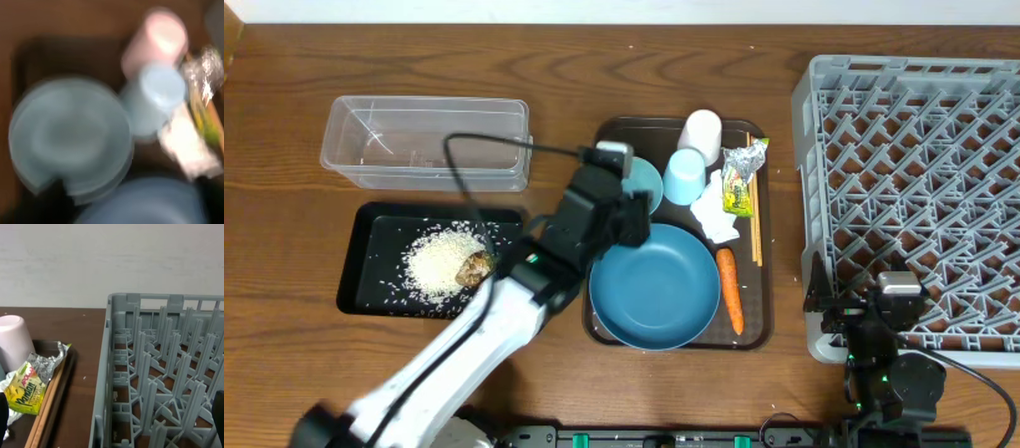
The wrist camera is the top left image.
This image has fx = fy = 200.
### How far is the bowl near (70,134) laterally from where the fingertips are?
My estimate is 7.6 centimeters left.

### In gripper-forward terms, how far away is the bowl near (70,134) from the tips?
Close to 13.8 centimeters.

